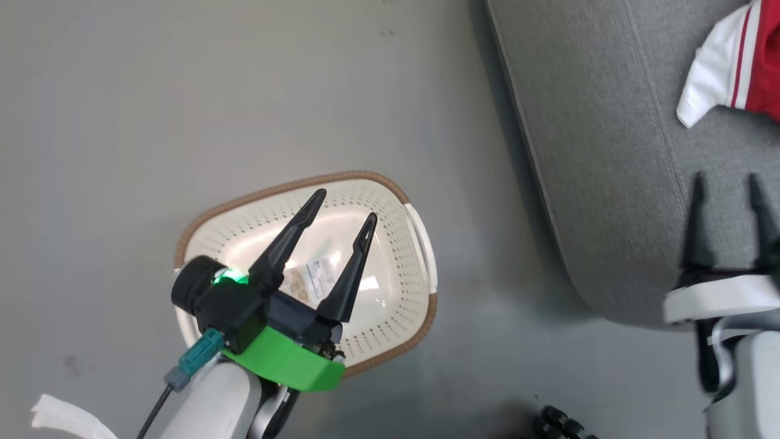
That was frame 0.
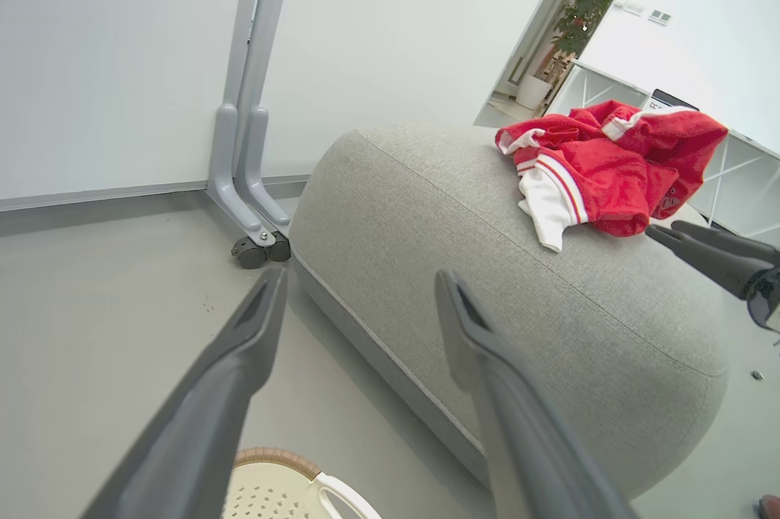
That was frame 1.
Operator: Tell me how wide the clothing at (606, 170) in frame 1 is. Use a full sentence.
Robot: For the clothing at (606, 170) in frame 1, the width is 21.1 cm.
